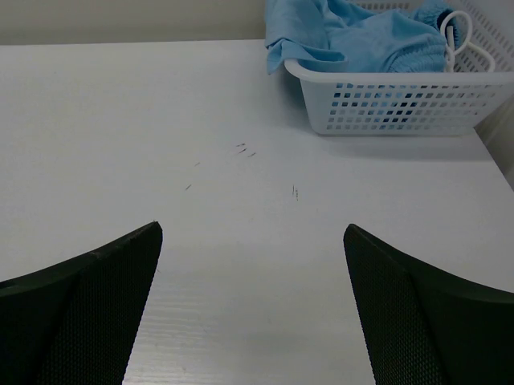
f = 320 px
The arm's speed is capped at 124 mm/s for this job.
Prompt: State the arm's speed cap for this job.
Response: 124 mm/s

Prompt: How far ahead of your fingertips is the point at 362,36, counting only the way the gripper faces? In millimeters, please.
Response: 377 millimetres

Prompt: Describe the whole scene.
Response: A pale, mostly empty tabletop with a few small dark marks fills most of the view. At the top right, a white perforated basket holds blue fabric, some of it hanging over the rim. Two dark gripper fingers reach in from the bottom corners.

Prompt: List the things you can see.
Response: There is a white tabletop, a white basket, blue fabric, a white cord and two dark gripper fingers.

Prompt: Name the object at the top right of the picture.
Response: It is a white plastic basket with blue fabric in it.

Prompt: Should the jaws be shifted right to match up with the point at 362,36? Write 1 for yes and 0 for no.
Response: 1

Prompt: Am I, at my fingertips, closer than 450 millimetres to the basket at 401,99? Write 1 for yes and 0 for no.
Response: 1

